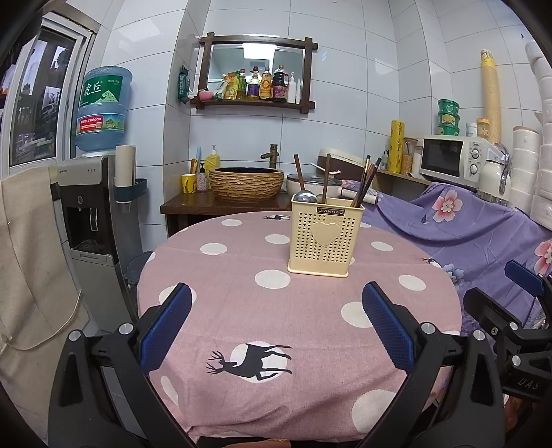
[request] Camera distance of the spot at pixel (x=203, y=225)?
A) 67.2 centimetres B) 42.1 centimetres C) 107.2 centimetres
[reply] A)
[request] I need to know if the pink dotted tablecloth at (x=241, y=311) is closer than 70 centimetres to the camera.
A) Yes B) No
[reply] A)
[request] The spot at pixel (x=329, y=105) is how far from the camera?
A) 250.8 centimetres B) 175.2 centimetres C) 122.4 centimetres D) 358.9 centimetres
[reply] C)
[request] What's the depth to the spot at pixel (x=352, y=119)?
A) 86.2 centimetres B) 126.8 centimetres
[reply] B)
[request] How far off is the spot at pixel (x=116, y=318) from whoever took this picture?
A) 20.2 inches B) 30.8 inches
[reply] B)
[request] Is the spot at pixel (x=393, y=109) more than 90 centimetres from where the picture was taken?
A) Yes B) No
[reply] A)
